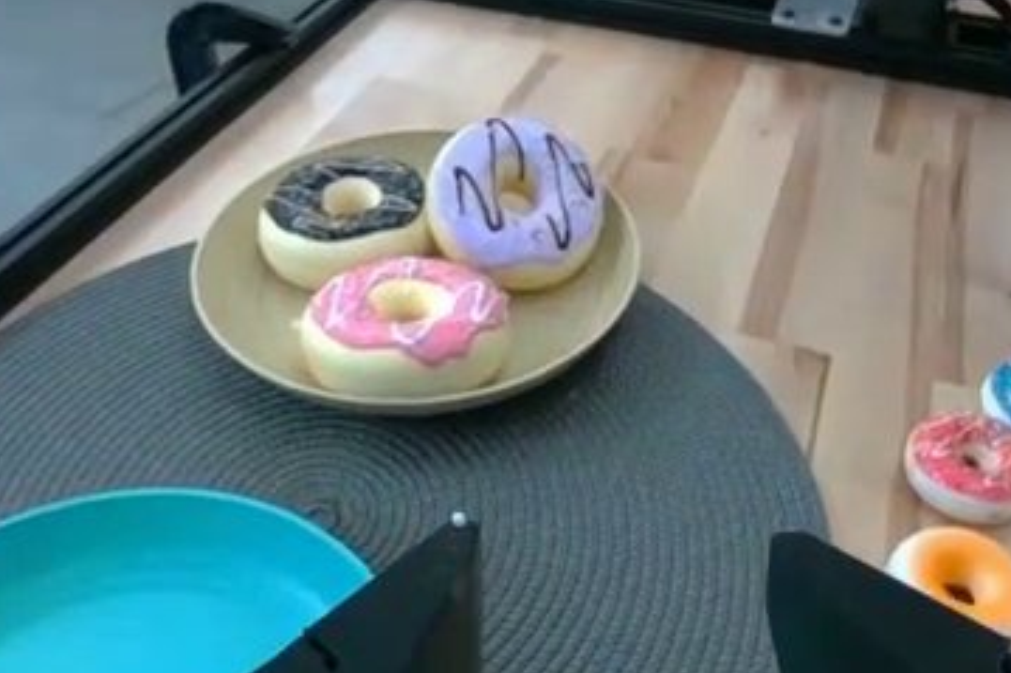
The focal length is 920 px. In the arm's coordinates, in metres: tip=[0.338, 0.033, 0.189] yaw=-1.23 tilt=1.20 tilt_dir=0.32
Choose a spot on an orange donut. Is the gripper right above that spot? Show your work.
Orange donut: at (950, 558)
Going straight down, the gripper lands: below the picture
Offset right in the picture ≈ 0.132 m
Offset up in the picture ≈ 0.130 m
Picture right, in the arm's axes = (cos(yaw), sin(yaw)) = (cos(-1.23), sin(-1.23)) = (0.334, -0.942)
Picture up, in the arm's axes = (-sin(yaw), cos(yaw)) = (0.942, 0.334)
Move = offset right × picture right + offset up × picture up = 0.132 × (0.334, -0.942) + 0.130 × (0.942, 0.334) = (0.167, -0.081) m
Target = tip + move = (0.338, 0.033) + (0.167, -0.081) = (0.505, -0.048) m
Length of the move = √(0.167² + (-0.081)²) = 0.186 m
Lined up (within 0.02 m)? 0.186 ≥ 0.02, so no
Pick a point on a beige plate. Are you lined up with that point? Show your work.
Beige plate: at (249, 305)
Going straight down, the gripper lands: below the picture
Offset right in the picture ≈ -0.138 m
Offset up in the picture ≈ 0.260 m
Picture right, in the arm's axes = (cos(yaw), sin(yaw)) = (cos(-1.23), sin(-1.23)) = (0.334, -0.942)
Picture up, in the arm's axes = (-sin(yaw), cos(yaw)) = (0.942, 0.334)
Move = offset right × picture right + offset up × picture up = -0.138 × (0.334, -0.942) + 0.260 × (0.942, 0.334) = (0.199, 0.217) m
Target = tip + move = (0.338, 0.033) + (0.199, 0.217) = (0.537, 0.250) m
Length of the move = √(0.199² + 0.217²) = 0.294 m
Lined up (within 0.02 m)? 0.294 ≥ 0.02, so no
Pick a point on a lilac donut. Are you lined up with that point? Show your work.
Lilac donut: at (511, 178)
Going straight down, the gripper lands: below the picture
Offset right in the picture ≈ -0.027 m
Offset up in the picture ≈ 0.311 m
Picture right, in the arm's axes = (cos(yaw), sin(yaw)) = (cos(-1.23), sin(-1.23)) = (0.334, -0.942)
Picture up, in the arm's axes = (-sin(yaw), cos(yaw)) = (0.942, 0.334)
Move = offset right × picture right + offset up × picture up = -0.027 × (0.334, -0.942) + 0.311 × (0.942, 0.334) = (0.284, 0.129) m
Target = tip + move = (0.338, 0.033) + (0.284, 0.129) = (0.622, 0.162) m
Length of the move = √(0.284² + 0.129²) = 0.312 m
Lined up (within 0.02 m)? 0.312 ≥ 0.02, so no
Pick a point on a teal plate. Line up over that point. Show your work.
Teal plate: at (85, 615)
Going straight down, the gripper lands: below the picture
Offset right in the picture ≈ -0.159 m
Offset up in the picture ≈ 0.112 m
Picture right, in the arm's axes = (cos(yaw), sin(yaw)) = (cos(-1.23), sin(-1.23)) = (0.334, -0.942)
Picture up, in the arm's axes = (-sin(yaw), cos(yaw)) = (0.942, 0.334)
Move = offset right × picture right + offset up × picture up = -0.159 × (0.334, -0.942) + 0.112 × (0.942, 0.334) = (0.052, 0.187) m
Target = tip + move = (0.338, 0.033) + (0.052, 0.187) = (0.390, 0.220) m
Length of the move = √(0.052² + 0.187²) = 0.194 m
Lined up already (within 0.02 m)? 0.194 ≥ 0.02, so no
